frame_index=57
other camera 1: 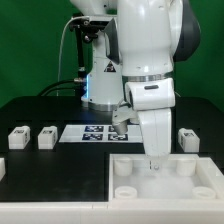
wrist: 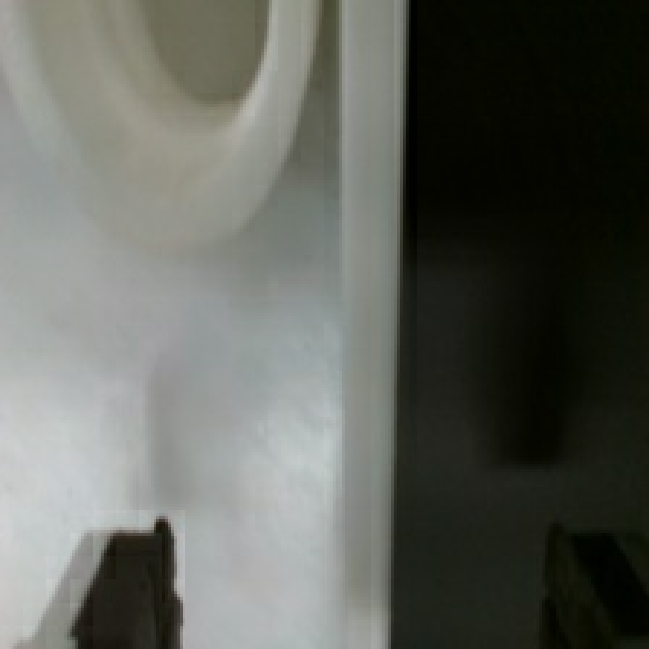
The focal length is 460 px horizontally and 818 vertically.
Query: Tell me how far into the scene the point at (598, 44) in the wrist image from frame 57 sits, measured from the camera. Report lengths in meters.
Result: About 0.082 m
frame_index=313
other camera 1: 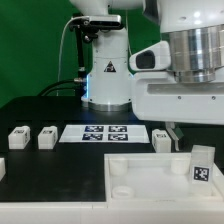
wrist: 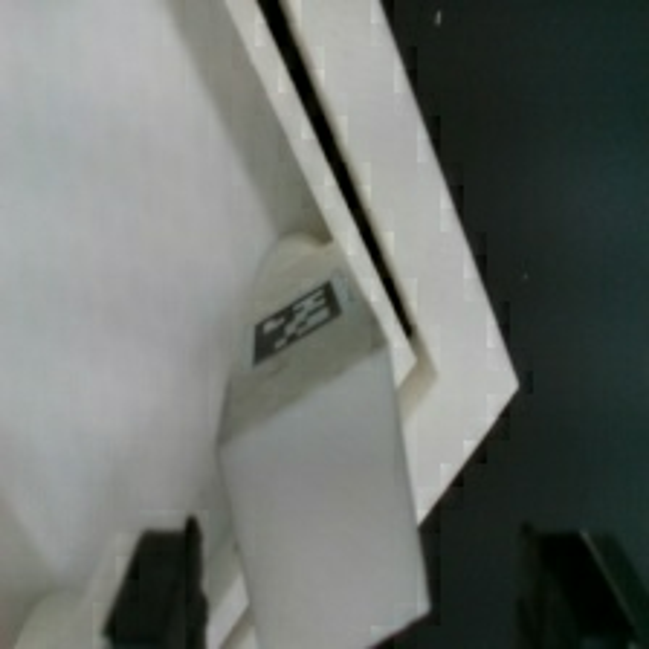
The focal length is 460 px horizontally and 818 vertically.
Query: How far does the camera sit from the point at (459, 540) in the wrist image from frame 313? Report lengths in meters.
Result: About 0.188 m
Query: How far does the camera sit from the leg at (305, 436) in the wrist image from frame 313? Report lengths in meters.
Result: About 0.079 m
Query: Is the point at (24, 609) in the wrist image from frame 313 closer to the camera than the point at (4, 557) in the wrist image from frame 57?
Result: No
